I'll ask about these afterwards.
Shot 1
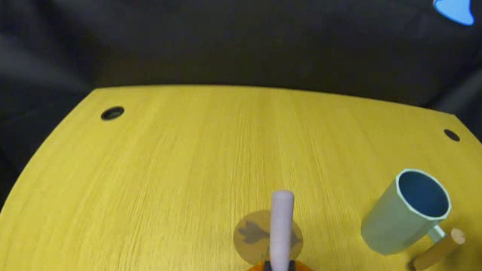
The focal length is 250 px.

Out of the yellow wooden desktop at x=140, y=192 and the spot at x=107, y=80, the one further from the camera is the spot at x=107, y=80.
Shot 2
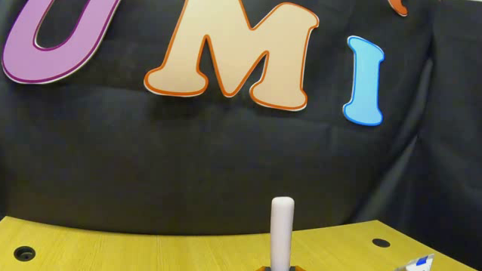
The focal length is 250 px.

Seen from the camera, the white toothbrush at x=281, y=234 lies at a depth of 116 millimetres.
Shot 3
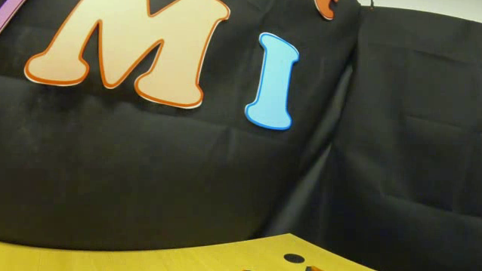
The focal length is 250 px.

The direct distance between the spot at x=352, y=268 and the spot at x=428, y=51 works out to 841 millimetres.
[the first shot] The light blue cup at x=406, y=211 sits 182 millimetres from the camera.
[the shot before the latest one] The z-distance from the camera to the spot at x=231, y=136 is 488 millimetres.
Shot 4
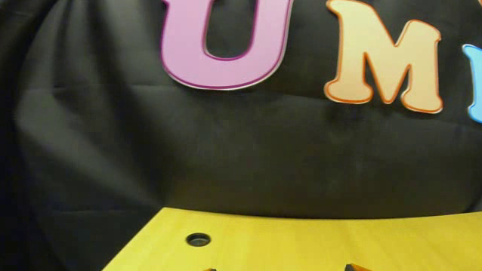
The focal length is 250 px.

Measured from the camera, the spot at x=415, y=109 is 478 millimetres away.
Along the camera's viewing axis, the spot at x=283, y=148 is 528 millimetres out.
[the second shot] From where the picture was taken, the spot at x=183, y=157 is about 464 millimetres away.
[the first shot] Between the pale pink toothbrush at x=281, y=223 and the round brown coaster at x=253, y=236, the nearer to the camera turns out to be the pale pink toothbrush.
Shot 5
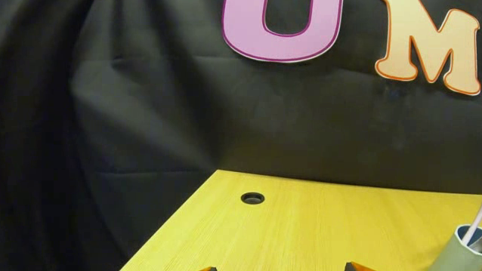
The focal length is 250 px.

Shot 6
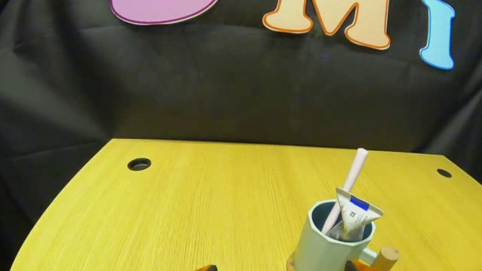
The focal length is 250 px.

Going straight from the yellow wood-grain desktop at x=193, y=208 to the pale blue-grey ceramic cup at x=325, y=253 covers 255 millimetres.
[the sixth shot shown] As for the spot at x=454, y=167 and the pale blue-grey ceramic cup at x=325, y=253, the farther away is the spot at x=454, y=167.
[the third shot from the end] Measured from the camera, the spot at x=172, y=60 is 482 millimetres away.
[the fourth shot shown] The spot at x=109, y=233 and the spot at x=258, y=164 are 475 millimetres apart.
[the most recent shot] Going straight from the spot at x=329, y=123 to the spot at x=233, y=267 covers 498 millimetres.
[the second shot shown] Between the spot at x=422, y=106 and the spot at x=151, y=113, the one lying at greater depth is the spot at x=422, y=106.
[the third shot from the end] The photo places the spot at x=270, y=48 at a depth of 465 millimetres.
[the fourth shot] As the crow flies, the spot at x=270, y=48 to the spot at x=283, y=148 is 249 millimetres.
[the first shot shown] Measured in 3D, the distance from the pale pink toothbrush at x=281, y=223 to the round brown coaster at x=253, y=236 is 155 millimetres.
